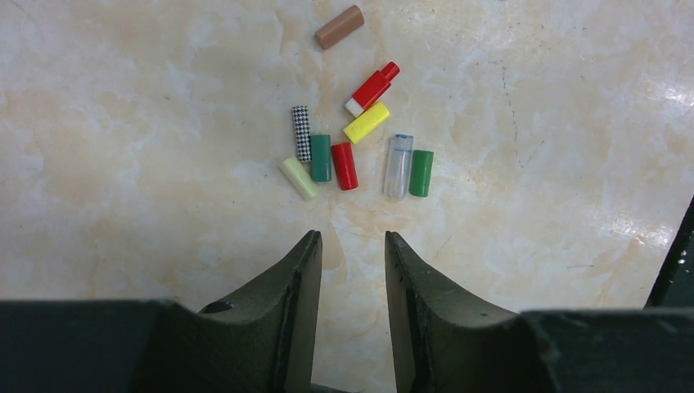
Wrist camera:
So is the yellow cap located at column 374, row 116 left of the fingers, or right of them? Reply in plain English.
Right, that's it.
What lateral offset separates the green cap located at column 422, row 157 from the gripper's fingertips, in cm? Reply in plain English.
4.5 centimeters to the right, approximately.
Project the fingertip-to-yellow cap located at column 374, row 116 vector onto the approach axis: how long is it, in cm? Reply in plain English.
The yellow cap located at column 374, row 116: 10.1 centimeters.
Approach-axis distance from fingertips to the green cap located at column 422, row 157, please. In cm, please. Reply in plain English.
Something like 8.7 centimeters.
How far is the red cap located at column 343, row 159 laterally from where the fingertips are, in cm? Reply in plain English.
0.6 centimeters to the left to line up with the red cap located at column 343, row 159.
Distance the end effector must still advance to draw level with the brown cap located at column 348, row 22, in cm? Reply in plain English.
About 13.9 centimeters.
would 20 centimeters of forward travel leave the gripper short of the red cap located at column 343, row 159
no
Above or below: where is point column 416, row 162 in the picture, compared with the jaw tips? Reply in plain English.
Point column 416, row 162 appears above the jaw tips in the picture.
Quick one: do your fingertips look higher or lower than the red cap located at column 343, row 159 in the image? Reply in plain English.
In the image, the fingertips appear lower than the red cap located at column 343, row 159.
